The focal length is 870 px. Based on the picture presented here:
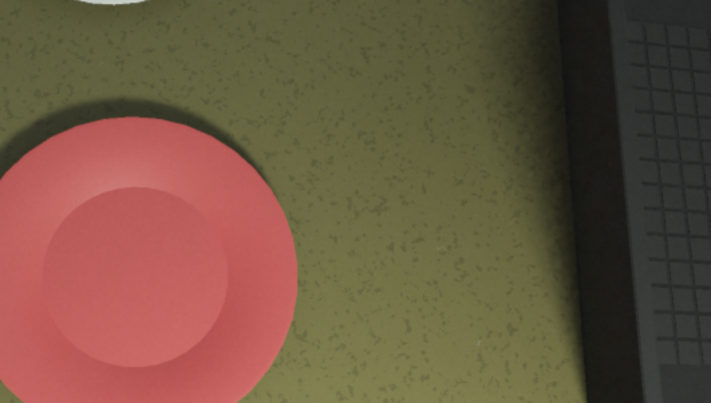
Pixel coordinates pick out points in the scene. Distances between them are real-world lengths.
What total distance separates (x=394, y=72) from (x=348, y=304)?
0.575 ft

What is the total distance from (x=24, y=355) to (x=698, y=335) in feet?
1.510

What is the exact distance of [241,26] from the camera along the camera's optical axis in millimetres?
613

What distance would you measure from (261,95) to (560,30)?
243 mm

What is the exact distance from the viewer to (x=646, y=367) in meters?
0.396

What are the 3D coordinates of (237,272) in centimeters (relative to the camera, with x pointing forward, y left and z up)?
(56.0, 7.7, -4.6)

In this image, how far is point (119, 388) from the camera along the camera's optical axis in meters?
0.518

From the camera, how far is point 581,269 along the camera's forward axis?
617 millimetres

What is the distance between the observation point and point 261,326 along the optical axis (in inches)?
21.58

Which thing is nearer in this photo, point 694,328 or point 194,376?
point 194,376

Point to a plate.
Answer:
[131, 279]

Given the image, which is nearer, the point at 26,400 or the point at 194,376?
the point at 26,400

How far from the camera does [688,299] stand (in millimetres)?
639

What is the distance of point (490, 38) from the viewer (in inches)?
26.25

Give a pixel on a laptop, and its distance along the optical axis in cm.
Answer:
[708, 197], 66.6 cm

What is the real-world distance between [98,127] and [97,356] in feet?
0.479

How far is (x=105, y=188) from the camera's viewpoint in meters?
0.551

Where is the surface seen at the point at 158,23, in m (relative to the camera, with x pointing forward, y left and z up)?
(0.596, 0.137, 0.124)
